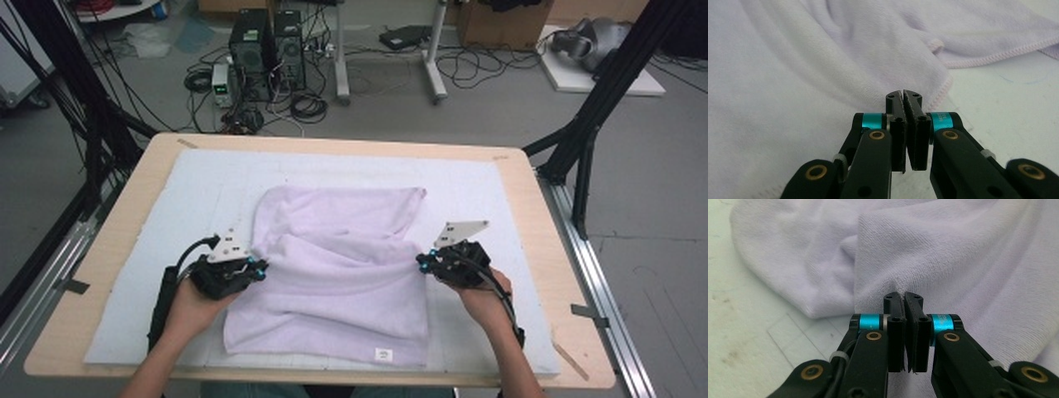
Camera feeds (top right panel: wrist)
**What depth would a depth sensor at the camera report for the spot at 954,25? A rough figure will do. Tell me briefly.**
Close to 19 cm.

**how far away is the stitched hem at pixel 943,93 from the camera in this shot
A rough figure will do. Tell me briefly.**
Approximately 14 cm.

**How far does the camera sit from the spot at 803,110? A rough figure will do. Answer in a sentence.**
It's 14 cm away.

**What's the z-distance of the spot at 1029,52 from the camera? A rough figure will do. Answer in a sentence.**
It's 18 cm away.

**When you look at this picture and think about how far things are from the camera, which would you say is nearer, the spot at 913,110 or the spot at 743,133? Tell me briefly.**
Closer: the spot at 913,110

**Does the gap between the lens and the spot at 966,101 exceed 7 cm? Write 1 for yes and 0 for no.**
1

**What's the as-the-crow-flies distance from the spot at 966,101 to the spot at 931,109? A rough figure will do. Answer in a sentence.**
They're about 4 cm apart.

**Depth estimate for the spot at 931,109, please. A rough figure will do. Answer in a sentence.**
It's 14 cm away.

